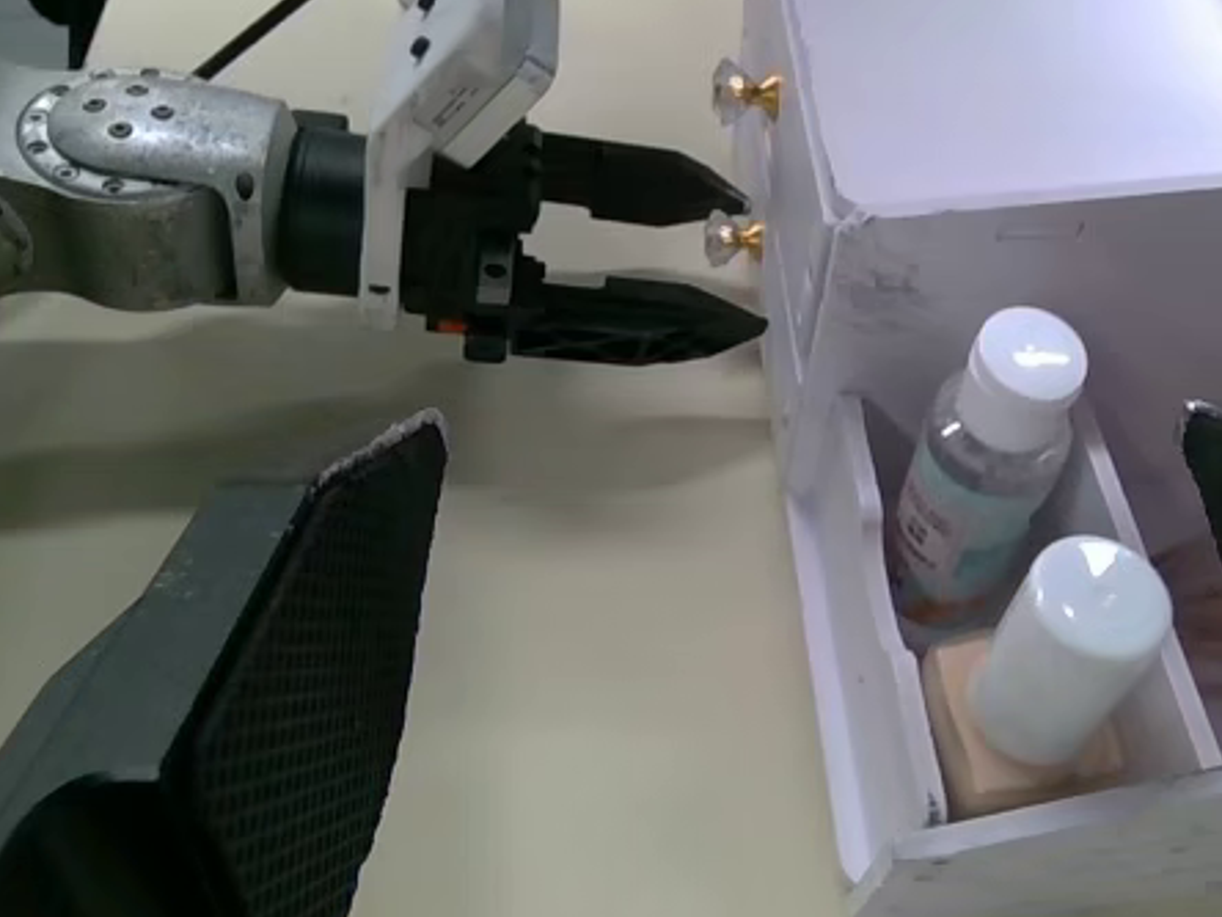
With pixel x growing to the right, is the x of the bottle located at x=992, y=450 minus the x of the gold knob negative or positive?
Positive.
If this image were a map with north pointing down, which of the gold knob or the bottle located at x=992, y=450 would lie further north?
The bottle.
If this photo were rotated 180 degrees, would the bottle located at x=992, y=450 end up left of centre?
Yes.
Would denying that the white cap located at x=1025, y=378 is to the left of the gold knob be a mistake?
No.
If a loop walks image rows from top to bottom, which of the white cap located at x=1025, y=378 or the gold knob does it hit last?
The white cap.
